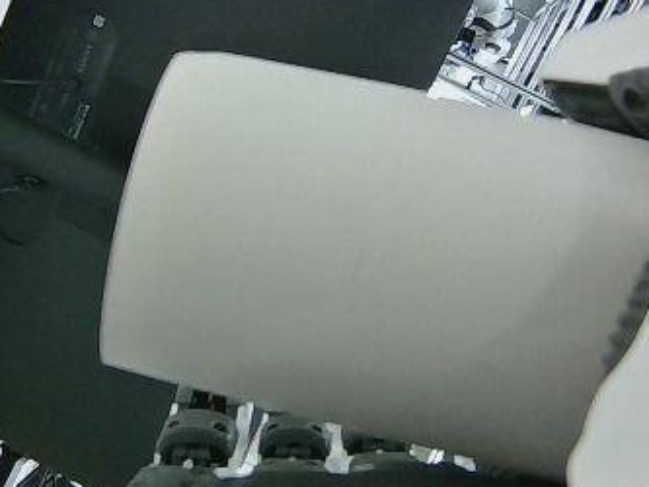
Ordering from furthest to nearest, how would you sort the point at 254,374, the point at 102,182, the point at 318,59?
the point at 318,59
the point at 102,182
the point at 254,374

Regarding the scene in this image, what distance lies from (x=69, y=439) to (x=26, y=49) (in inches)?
12.45

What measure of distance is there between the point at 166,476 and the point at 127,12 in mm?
594

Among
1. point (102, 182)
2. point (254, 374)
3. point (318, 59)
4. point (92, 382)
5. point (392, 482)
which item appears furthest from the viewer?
point (92, 382)

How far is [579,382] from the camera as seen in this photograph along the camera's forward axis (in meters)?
0.115

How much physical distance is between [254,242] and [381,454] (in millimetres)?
41

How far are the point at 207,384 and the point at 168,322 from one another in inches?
0.51

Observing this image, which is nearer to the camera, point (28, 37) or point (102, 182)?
point (102, 182)

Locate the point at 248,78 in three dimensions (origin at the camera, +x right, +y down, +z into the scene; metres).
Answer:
(-0.011, -0.023, 0.124)

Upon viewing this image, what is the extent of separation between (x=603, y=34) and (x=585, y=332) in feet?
0.144

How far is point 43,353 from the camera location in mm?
730

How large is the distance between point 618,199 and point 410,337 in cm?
3.2

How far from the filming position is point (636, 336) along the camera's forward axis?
3.78 inches

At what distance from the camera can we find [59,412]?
2.423 feet

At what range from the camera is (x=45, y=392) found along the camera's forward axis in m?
0.737

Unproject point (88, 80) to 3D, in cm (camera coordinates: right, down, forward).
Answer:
(-18.0, -12.5, 68.2)

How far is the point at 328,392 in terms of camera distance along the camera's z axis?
0.404 feet

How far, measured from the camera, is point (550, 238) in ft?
0.372

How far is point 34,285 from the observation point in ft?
2.357

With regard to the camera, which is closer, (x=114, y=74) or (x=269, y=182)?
(x=269, y=182)

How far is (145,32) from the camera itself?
26.34 inches

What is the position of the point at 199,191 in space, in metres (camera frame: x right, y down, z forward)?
(-0.016, -0.007, 0.118)
